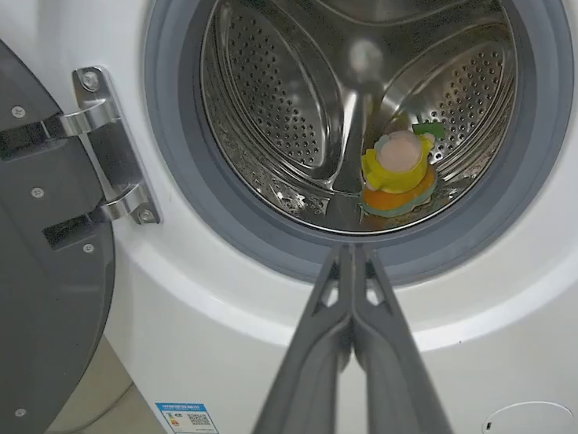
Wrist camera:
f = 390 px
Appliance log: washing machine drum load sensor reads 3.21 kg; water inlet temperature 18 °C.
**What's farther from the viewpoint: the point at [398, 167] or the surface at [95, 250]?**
the point at [398, 167]

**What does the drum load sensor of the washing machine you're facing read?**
3.21 kg

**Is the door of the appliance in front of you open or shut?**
The door is open, swung out to the left.

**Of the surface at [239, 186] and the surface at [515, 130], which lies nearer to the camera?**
the surface at [515, 130]

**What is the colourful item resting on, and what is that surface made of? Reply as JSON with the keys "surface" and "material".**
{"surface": "inside of a washing machine drum", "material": "metal"}

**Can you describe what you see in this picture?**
My gripper is in front of an open white front-loading washing machine, with a colourful yellow, orange and green item lying in its metal drum.

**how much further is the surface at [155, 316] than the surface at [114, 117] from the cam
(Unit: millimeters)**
96 mm

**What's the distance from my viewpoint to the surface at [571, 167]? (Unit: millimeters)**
290 mm

